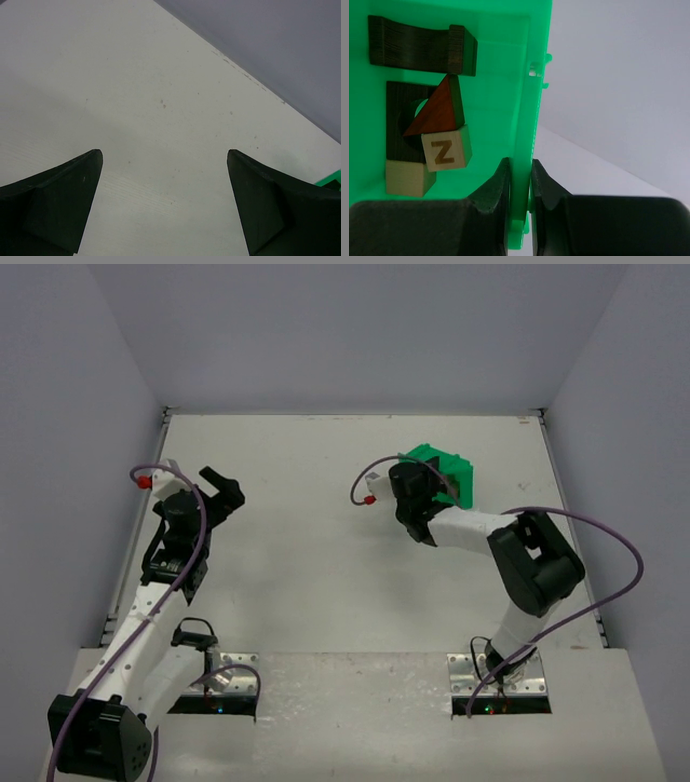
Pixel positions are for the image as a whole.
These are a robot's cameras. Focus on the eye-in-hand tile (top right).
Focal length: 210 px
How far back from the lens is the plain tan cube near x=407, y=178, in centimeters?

18.2 cm

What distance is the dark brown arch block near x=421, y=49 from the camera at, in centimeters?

16.3 cm

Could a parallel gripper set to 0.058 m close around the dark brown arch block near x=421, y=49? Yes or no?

yes

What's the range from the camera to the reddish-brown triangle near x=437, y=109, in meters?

0.165 m

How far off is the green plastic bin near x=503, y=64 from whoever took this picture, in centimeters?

19.8 cm

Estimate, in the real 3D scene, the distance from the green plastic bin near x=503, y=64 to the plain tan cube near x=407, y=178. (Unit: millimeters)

135 mm

